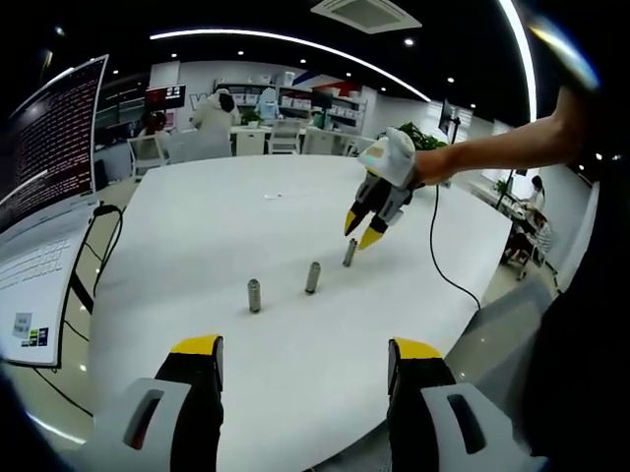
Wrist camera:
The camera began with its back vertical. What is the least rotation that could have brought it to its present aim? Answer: approx. 32°
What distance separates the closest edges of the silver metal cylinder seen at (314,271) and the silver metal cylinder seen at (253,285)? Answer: approx. 77 millimetres
